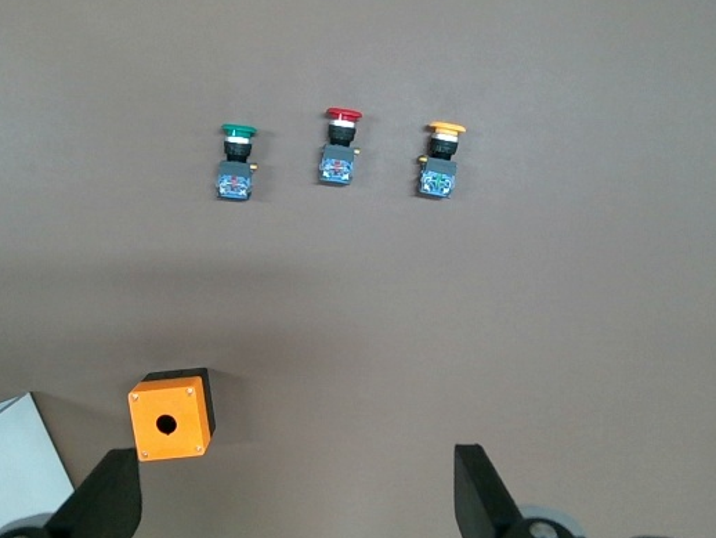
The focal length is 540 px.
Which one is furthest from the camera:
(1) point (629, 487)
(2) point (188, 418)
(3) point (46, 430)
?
(1) point (629, 487)

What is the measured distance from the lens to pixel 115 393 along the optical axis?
24.11 inches

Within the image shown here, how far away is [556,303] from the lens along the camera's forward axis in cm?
62.7

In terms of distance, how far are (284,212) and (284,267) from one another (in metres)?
0.062

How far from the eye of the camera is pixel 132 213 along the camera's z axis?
58.4 centimetres

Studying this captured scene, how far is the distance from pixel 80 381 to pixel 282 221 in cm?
30.1

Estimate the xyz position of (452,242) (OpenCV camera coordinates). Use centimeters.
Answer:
(10.6, -3.0, 61.0)

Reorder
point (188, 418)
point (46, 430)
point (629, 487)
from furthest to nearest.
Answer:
point (629, 487) > point (46, 430) > point (188, 418)

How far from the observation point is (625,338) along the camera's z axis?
637 millimetres

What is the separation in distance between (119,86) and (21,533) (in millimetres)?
557

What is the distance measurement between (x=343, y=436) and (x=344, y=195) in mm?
283

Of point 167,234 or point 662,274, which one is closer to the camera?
point 167,234

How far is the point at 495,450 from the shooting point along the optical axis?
64.9cm

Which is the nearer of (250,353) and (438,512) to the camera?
(250,353)

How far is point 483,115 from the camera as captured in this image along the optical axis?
59.1 centimetres

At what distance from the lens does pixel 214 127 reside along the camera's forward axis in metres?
0.576

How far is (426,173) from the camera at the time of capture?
1.877 feet

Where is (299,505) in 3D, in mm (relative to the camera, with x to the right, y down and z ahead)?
(-72, 286, 647)

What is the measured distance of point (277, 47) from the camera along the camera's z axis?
567 millimetres

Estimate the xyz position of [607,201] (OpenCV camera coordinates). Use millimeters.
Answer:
(280, -77, 612)

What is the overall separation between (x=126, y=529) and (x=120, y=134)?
524 millimetres

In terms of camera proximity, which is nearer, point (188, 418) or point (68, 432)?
point (188, 418)

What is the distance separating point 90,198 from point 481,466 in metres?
0.567
